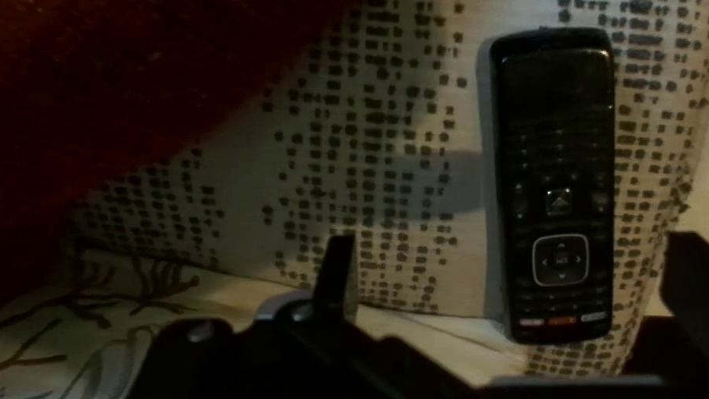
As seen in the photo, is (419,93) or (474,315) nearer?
(419,93)

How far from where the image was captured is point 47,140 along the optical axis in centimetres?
23.2

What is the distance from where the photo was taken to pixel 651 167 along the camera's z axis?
0.870 ft

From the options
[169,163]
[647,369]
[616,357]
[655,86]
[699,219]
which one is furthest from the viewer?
[647,369]

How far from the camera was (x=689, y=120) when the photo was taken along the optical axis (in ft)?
0.854

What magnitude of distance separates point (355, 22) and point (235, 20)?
63 mm

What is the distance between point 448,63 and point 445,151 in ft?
0.135

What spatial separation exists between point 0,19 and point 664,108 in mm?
270

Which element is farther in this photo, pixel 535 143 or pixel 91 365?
pixel 91 365

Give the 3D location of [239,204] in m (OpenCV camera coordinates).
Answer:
(-0.057, 0.002, 0.296)

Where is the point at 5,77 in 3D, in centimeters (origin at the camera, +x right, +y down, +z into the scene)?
(-12.1, -4.3, 21.1)

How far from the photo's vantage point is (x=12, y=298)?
1.034 feet

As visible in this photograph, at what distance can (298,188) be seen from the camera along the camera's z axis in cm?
28.7

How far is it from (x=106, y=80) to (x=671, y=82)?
0.788 feet

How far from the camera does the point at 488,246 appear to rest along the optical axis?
0.938ft

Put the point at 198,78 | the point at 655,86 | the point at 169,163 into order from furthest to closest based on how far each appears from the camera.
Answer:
the point at 169,163, the point at 655,86, the point at 198,78

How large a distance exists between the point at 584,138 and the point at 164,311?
232mm

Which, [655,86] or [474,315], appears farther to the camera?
[474,315]

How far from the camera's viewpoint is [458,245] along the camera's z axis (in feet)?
0.943

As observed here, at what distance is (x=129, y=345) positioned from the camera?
0.992ft

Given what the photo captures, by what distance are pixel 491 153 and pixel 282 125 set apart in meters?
0.100

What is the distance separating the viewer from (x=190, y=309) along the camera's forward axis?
32.3cm

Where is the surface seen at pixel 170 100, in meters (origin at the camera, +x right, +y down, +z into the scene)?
(-0.073, -0.040, 0.235)
